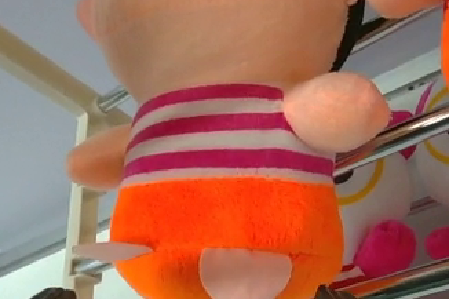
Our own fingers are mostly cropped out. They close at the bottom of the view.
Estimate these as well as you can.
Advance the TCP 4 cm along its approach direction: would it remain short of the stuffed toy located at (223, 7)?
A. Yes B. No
A
